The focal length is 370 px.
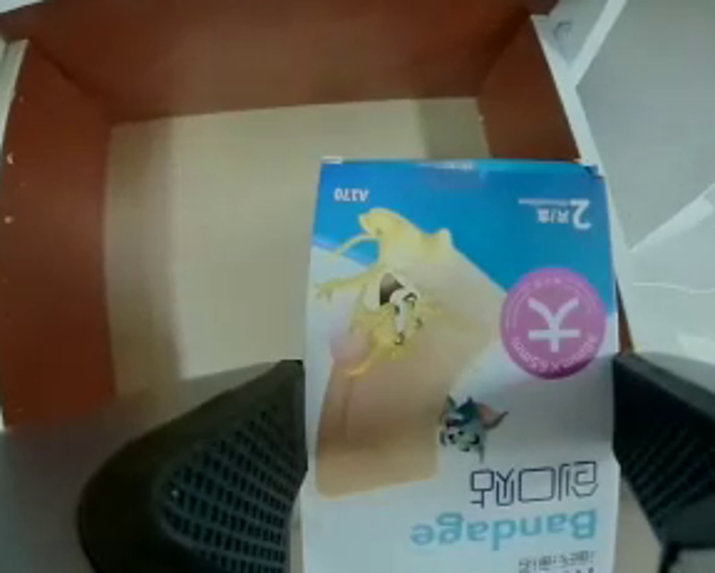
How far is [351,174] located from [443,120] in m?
0.192

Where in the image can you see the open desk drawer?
[40, 246]

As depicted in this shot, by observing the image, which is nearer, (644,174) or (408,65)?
(408,65)

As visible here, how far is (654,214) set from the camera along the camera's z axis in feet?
2.030

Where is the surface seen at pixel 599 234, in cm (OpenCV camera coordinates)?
(6.1, -1.1, 8.3)

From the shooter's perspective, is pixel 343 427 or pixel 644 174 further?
pixel 644 174

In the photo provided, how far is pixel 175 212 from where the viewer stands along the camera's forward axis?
241mm

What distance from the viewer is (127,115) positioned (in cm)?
23.1

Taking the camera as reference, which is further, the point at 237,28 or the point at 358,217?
the point at 237,28

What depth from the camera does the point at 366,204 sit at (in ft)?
0.309

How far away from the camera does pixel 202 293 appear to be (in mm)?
241

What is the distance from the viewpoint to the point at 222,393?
0.079 meters

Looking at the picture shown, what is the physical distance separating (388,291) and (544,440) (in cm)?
5.2

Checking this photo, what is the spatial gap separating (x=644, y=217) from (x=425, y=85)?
2.293 ft

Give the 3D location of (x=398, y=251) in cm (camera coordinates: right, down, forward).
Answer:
(1.0, -0.8, 9.2)

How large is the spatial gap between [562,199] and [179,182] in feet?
0.776

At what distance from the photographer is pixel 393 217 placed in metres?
0.093

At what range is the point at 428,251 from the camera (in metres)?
0.091
